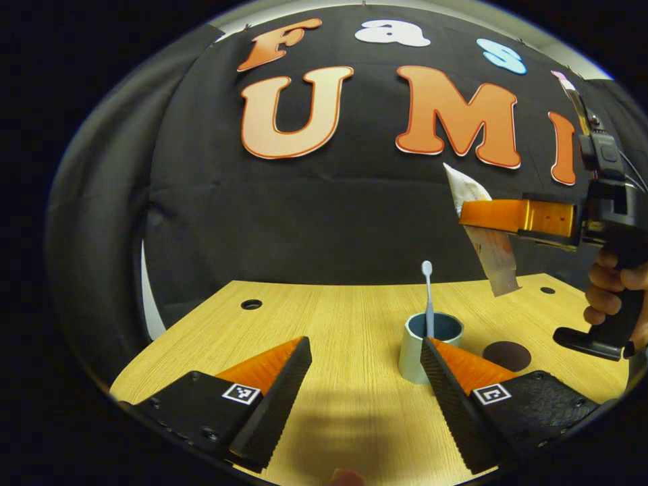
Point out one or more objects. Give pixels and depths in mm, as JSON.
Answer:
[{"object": "desktop", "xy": [339, 324], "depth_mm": 444}, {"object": "single cup", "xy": [412, 354], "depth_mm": 237}]

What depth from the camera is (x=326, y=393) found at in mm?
249

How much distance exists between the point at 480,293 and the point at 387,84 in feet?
2.42

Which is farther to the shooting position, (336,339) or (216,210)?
(216,210)

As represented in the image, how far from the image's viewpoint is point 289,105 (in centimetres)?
49.0

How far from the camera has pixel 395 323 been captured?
42.3 centimetres

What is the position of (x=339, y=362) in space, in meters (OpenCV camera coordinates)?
(0.018, 0.234, 0.320)

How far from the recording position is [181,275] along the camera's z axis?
0.67 metres

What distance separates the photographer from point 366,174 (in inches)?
20.92

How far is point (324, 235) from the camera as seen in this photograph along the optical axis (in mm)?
603

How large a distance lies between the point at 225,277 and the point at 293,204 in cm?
37.5

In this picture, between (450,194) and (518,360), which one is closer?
(518,360)

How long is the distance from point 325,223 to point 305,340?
0.47 m

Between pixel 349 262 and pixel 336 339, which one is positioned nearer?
pixel 336 339

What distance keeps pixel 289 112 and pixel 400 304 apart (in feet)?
2.18

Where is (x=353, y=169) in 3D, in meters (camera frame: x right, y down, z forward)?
(0.071, -0.218, 0.532)

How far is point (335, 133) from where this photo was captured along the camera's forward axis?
50.4 centimetres

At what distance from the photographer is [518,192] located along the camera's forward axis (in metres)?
0.46
